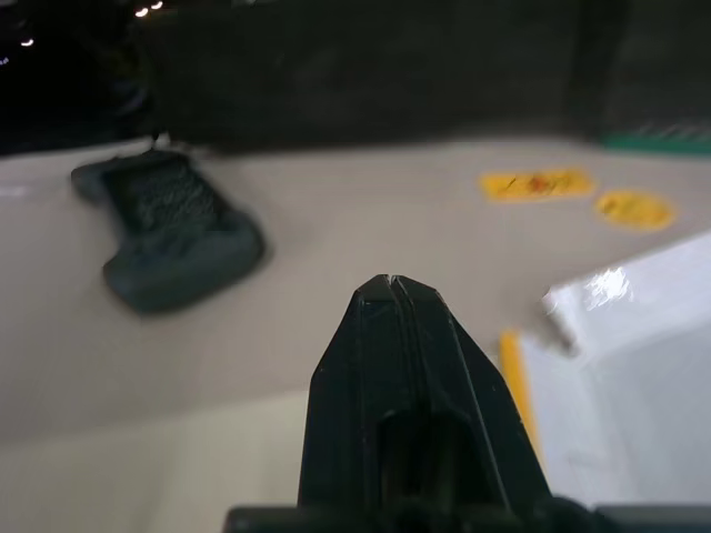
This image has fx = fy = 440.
Input: Please report the distance between the lens and point (590, 372). Roughly is fine. Spell it out.
Output: seven inches
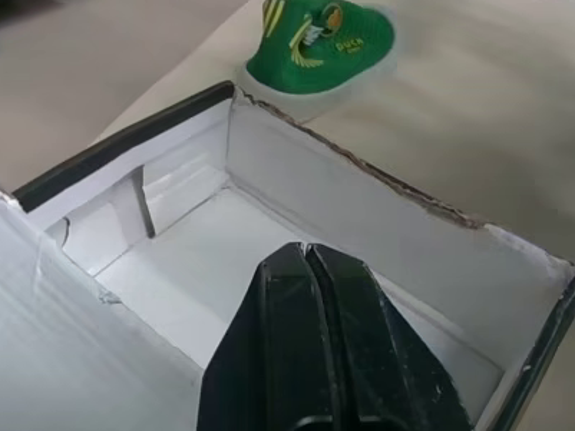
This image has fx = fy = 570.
Input: Please report the distance between the lens and point (366, 245). Roughly is fine. Spell it out.
Output: ten inches
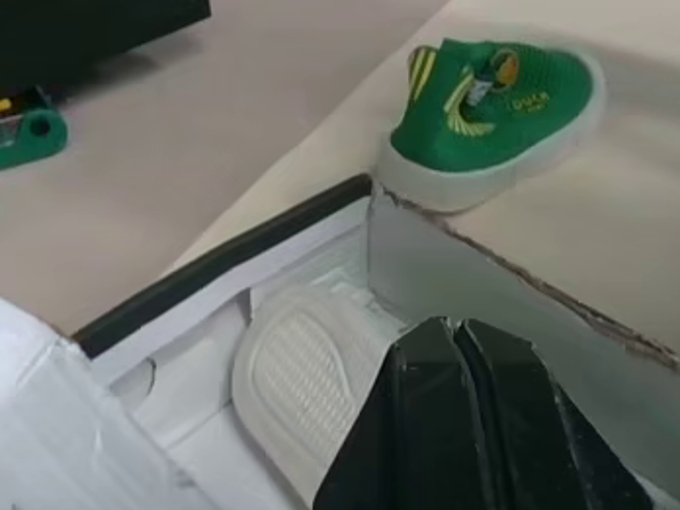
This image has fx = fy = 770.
Input: Please report the distance between the lens and point (325, 79). Roughly is fine. Spell it out.
Output: eighteen inches
